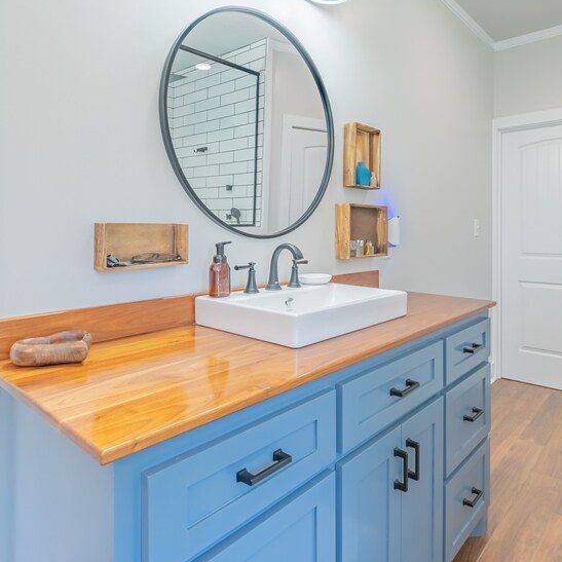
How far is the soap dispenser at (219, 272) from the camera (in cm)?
137.5
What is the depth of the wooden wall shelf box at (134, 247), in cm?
121.2
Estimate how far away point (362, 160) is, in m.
2.008
